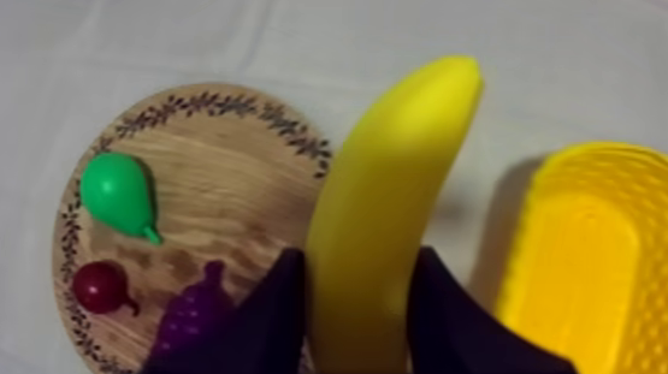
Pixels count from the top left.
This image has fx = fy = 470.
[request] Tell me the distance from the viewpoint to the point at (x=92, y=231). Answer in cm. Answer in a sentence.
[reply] I'd say 40.6 cm.
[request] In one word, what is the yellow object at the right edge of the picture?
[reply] Basket
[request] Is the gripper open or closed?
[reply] The gripper is closed around the object it is holding.
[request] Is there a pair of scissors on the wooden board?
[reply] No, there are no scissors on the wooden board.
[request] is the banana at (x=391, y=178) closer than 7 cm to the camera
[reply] no
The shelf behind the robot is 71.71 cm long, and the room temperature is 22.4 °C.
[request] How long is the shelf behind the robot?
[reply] 71.71 cm
